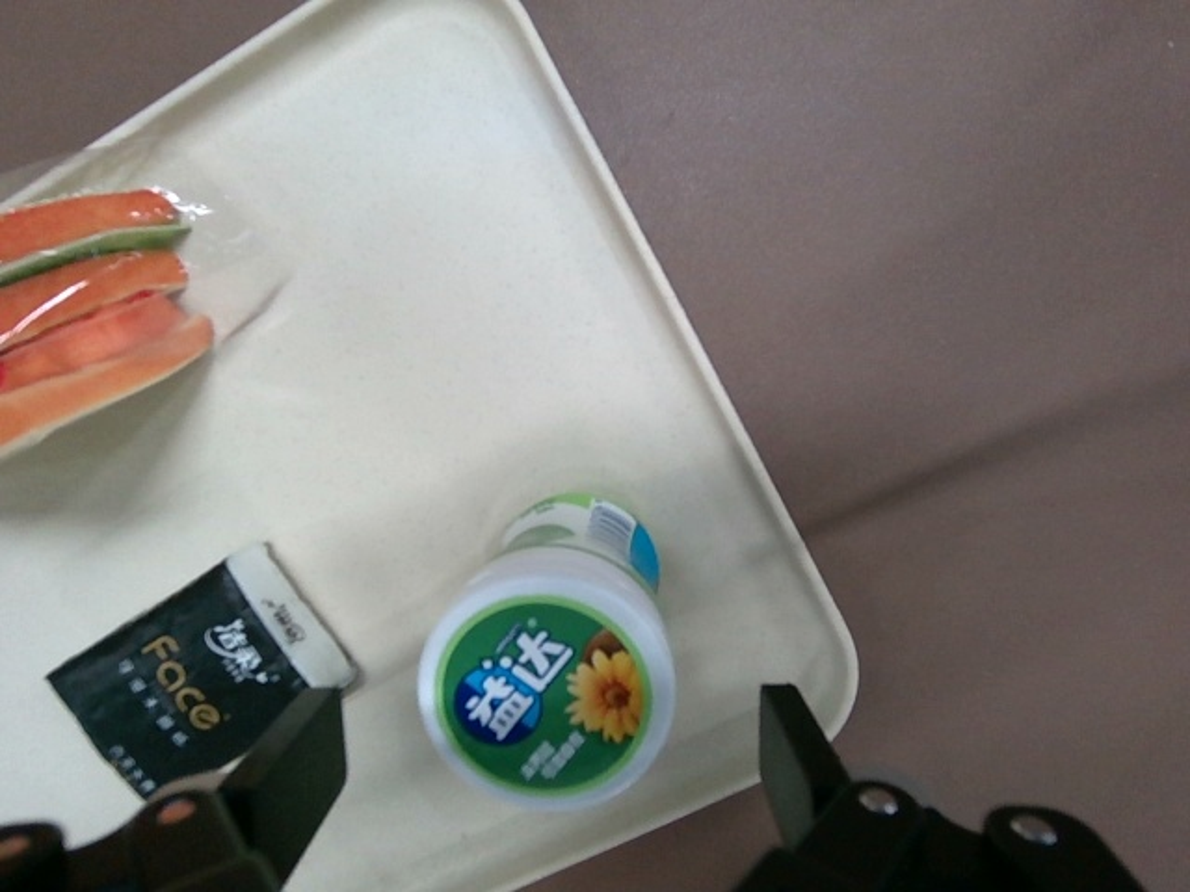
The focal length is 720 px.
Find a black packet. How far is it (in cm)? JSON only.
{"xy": [188, 682], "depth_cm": 21.1}
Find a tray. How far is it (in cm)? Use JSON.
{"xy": [476, 348], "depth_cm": 21.9}
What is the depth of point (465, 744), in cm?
14.9
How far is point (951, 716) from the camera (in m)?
0.23
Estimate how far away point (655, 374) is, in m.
0.22
